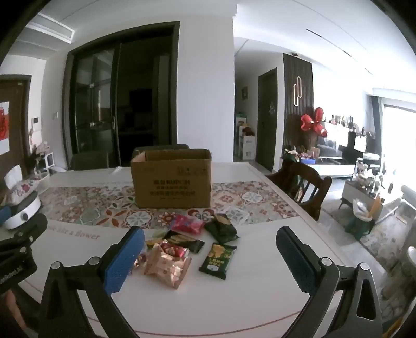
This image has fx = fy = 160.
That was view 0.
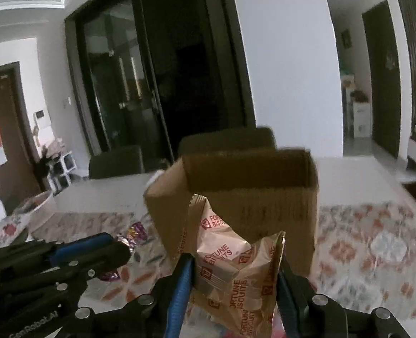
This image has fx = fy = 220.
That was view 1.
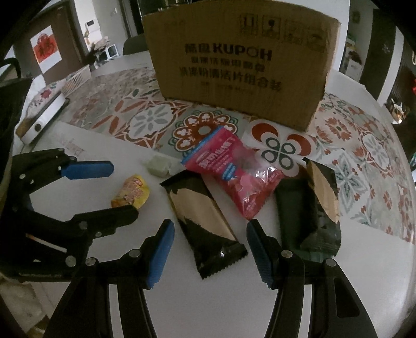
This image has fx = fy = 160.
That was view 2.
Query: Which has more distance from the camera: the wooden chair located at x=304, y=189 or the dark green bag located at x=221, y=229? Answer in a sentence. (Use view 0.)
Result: I'd go with the wooden chair.
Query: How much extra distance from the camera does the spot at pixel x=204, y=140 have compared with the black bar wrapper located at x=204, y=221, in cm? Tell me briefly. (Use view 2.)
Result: by 2.6 cm
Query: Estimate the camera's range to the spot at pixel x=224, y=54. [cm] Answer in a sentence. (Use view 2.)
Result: I'd estimate 13.5 cm.
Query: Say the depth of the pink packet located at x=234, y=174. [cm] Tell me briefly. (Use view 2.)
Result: 12.4 cm.
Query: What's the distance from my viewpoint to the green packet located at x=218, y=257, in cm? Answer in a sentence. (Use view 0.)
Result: Its depth is about 28.1 cm.
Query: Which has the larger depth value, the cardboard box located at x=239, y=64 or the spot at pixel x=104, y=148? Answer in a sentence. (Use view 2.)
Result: The more distant is the spot at pixel x=104, y=148.
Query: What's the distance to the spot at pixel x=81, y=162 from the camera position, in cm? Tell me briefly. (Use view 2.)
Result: About 11.8 cm from the camera.
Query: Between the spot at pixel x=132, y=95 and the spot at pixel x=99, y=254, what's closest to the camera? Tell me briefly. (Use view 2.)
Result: Looks like the spot at pixel x=99, y=254.
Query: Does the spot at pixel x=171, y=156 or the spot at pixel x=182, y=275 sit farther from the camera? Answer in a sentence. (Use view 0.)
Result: The spot at pixel x=171, y=156 is further.
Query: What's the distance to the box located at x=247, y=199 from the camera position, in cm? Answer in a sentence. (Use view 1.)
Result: It's roughly 24.3 cm from the lens.
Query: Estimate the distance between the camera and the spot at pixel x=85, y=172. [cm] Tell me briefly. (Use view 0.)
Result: 78.6 cm.
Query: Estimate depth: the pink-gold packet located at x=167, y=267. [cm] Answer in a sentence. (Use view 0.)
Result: I'd estimate 23.4 cm.
